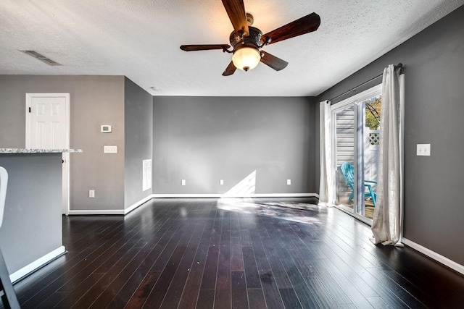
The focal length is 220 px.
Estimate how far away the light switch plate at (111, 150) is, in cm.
386.9
